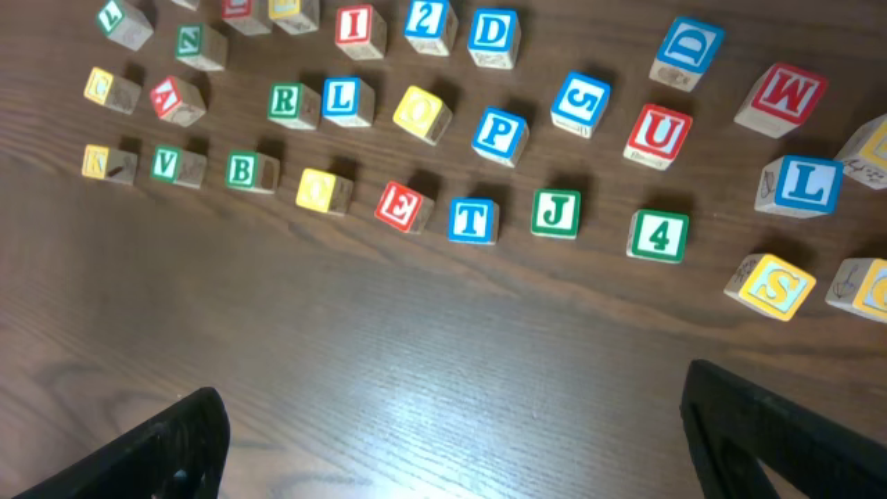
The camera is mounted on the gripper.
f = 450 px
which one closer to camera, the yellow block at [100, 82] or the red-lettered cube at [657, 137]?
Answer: red-lettered cube
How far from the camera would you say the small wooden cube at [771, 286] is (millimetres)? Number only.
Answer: 261
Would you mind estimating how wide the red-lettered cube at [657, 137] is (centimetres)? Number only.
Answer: 3.0
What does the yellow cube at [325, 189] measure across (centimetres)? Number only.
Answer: 4.0
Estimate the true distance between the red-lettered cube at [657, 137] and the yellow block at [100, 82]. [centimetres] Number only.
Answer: 48.9
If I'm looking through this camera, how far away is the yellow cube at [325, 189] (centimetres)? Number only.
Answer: 34.9
